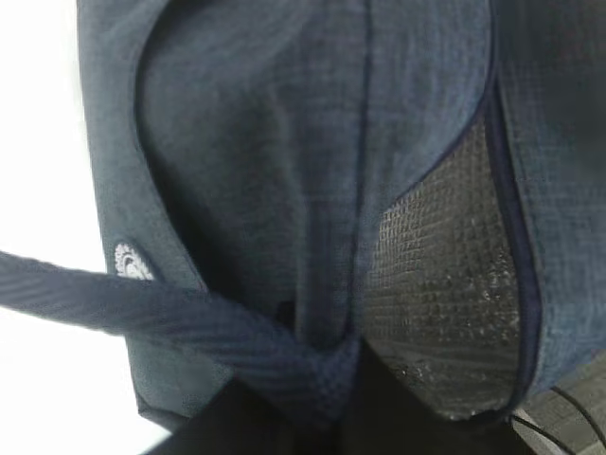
Camera distance of the surface at (23, 70) in meters? Round it. Digits only.
Answer: 0.28
the depth at the surface at (41, 79) in meters? Round it. Digits only.
Answer: 0.28
Estimate the distance between the camera and the surface at (59, 354). (in meters) Round it. Digits only.
Answer: 0.28
Distance from the surface at (80, 124) to the surface at (16, 221) in meters? Round it. Digits only.
Answer: 0.07
Need depth of the surface at (33, 159) from the camera. (in meters) Round it. Digits only.
Answer: 0.28
